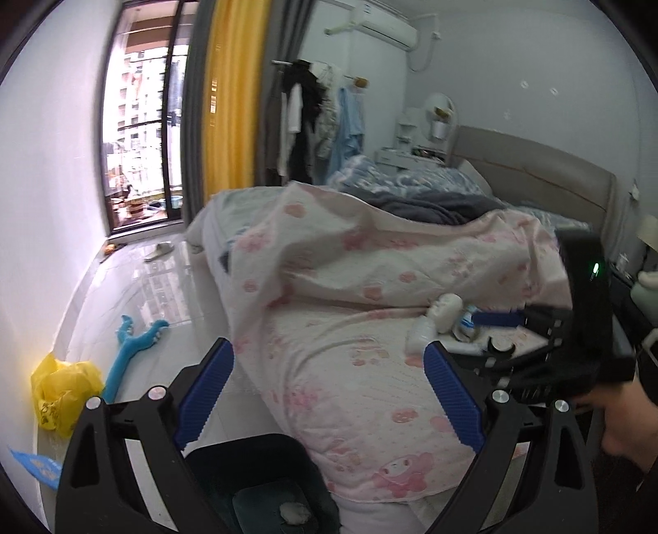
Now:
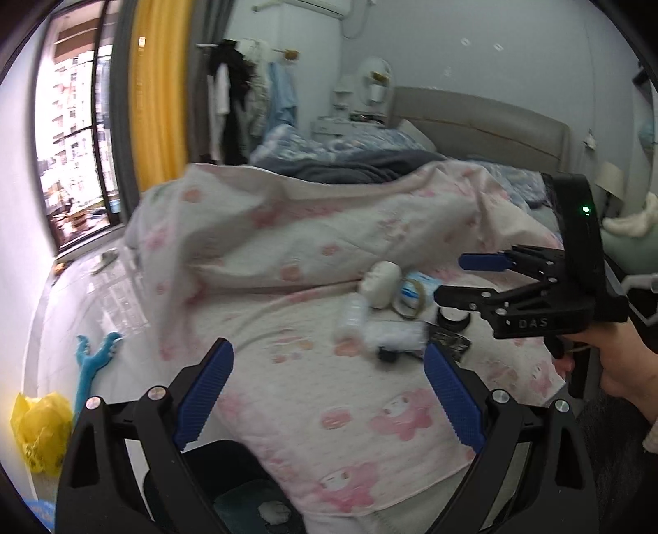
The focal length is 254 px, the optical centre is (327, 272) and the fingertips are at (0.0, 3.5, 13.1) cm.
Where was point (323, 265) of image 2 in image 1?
[400, 289]
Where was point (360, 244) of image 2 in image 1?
[432, 276]
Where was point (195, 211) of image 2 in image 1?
[296, 225]
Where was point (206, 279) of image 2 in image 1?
[294, 286]
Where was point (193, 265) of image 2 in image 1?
[287, 271]
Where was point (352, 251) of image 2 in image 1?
[424, 281]
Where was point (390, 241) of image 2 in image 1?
[456, 277]
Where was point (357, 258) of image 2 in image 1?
[428, 287]
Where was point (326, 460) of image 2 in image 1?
[392, 449]
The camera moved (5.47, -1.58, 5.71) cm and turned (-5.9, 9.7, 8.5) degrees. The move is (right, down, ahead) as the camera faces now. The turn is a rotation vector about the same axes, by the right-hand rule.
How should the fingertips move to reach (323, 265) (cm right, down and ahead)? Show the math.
Match in image 1: (400, 289)
Lens distortion: too large to triangulate
Estimated depth ≈ 35.1 cm
Right of the camera = (x − centre x) × depth ÷ focal length = (323 − 327) × 35.1 ÷ 254 = -0.6 cm
Down from the camera = (y − centre y) × depth ÷ focal length = (265 − 272) × 35.1 ÷ 254 = -1.0 cm
Offset = (right, down, depth) − fingertips = (-0.6, -1.0, 35.1) − (0.0, 3.5, 13.1) = (-0.6, -4.5, 22.0) cm
Between the fingers? no
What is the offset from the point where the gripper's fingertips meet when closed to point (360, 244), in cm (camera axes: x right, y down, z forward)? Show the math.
Match in image 1: (432, 276)
Lens distortion: too large to triangulate
Estimated depth ≈ 36.2 cm
Right of the camera = (x − centre x) × depth ÷ focal length = (360 − 327) × 36.2 ÷ 254 = 4.7 cm
Down from the camera = (y − centre y) × depth ÷ focal length = (244 − 272) × 36.2 ÷ 254 = -4.0 cm
Offset = (right, down, depth) − fingertips = (4.7, -4.0, 36.2) − (0.0, 3.5, 13.1) = (4.7, -7.5, 23.1) cm
Between the fingers? no
